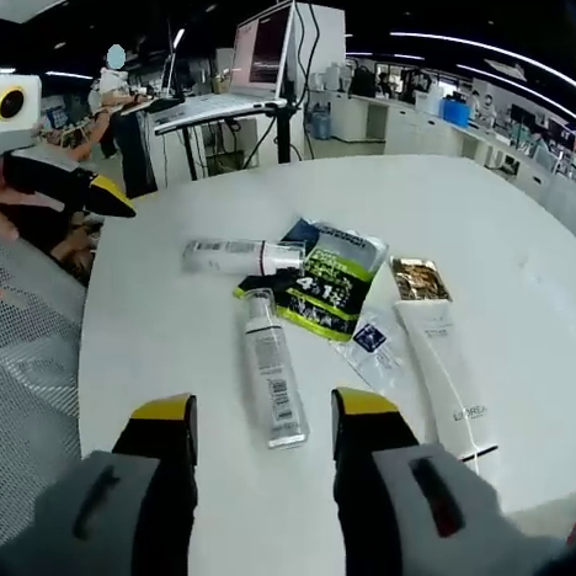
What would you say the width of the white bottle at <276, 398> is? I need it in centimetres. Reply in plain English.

It measures about 2.7 centimeters.

